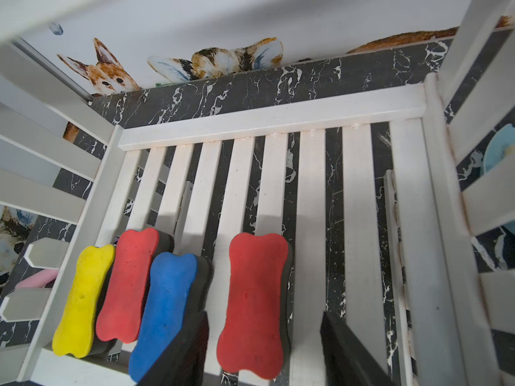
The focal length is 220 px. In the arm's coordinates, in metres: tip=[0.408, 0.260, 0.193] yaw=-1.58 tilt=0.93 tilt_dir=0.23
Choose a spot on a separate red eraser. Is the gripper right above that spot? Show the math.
Separate red eraser: pixel (253, 345)
Where the gripper would land: (279, 320)
Offset right in the picture ≈ -0.014 m
Offset up in the picture ≈ -0.011 m
Picture right, in the arm's axes = (cos(yaw), sin(yaw)) = (cos(-1.58), sin(-1.58)) = (-0.009, -1.000)
Picture up, in the arm's axes = (-sin(yaw), cos(yaw)) = (1.000, -0.009)
Move = offset right · picture right + offset up · picture up = -0.014 · (-0.009, -1.000) + (-0.011) · (1.000, -0.009) = (-0.011, 0.014) m
Goal = tip + move = (0.408, 0.260) + (-0.011, 0.014) = (0.397, 0.274) m
Length of the move = √((-0.011)² + 0.014²) = 0.018 m
Lined up (within 0.02 m)? 0.018 < 0.02, so yes
